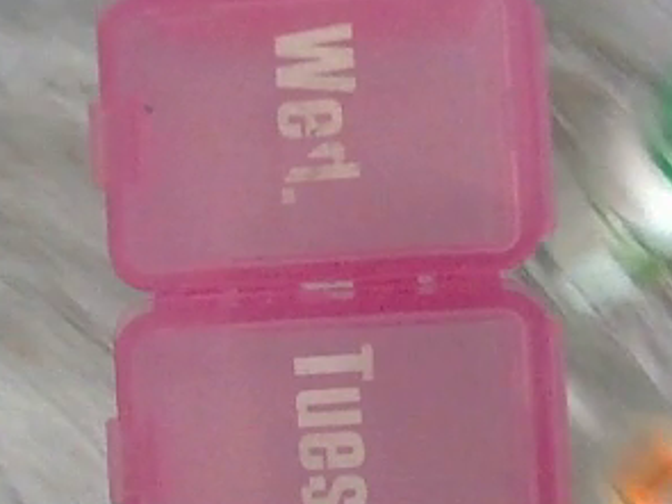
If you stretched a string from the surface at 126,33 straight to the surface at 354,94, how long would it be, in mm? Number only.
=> 21
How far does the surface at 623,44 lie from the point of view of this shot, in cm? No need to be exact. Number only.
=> 40
